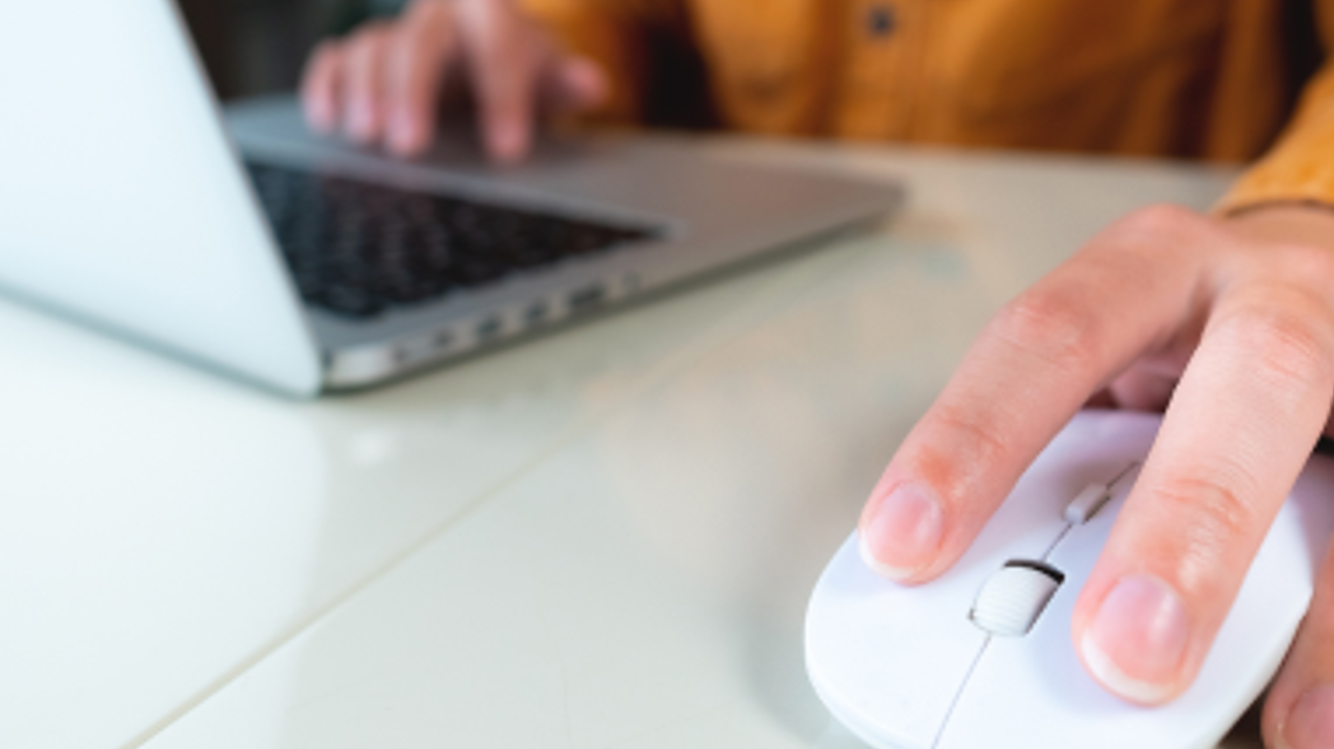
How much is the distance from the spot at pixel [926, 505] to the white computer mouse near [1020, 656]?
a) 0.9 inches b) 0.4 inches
a
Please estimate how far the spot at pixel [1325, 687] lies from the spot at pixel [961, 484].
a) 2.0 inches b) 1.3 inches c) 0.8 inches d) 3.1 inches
a
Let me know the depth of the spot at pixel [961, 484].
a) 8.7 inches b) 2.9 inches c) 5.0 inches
a
